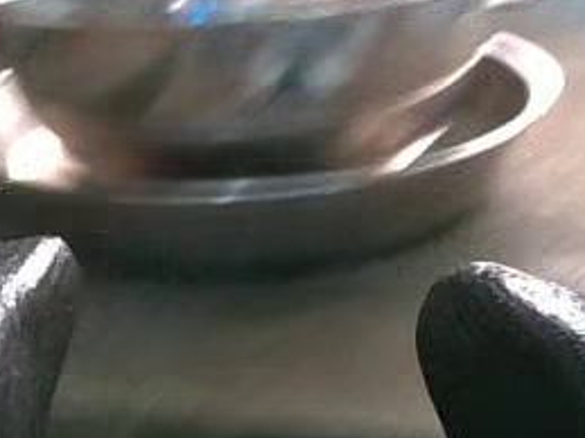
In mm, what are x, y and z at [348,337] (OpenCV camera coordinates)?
(13, 27, 214)

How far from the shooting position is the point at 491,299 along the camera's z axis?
9.4 cm

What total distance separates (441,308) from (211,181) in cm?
13.6

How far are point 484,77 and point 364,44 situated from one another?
0.331ft

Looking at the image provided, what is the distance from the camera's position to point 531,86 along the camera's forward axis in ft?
0.90

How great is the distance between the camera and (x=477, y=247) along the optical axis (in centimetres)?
25.2

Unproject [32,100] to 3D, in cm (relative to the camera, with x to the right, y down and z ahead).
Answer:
(-6.8, -3.1, 23.3)

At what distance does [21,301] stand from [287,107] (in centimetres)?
14.8

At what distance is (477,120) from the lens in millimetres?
300

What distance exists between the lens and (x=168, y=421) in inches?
7.45

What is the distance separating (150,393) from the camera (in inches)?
7.67

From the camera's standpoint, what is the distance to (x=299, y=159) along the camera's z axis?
234 millimetres

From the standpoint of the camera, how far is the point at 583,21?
1.622ft

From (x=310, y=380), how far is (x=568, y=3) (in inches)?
15.89

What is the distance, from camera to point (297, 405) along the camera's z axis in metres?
0.19

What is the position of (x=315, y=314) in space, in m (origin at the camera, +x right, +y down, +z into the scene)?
(0.005, 0.023, 0.222)
